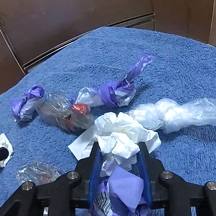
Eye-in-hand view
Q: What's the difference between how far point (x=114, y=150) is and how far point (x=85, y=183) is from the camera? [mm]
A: 36 mm
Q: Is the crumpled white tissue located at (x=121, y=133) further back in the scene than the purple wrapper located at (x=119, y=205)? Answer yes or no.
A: yes
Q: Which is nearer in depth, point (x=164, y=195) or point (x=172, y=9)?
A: point (x=164, y=195)
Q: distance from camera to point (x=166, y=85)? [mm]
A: 205 mm
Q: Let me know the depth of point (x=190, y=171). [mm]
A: 126 mm
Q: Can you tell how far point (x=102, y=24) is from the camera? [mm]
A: 492 mm
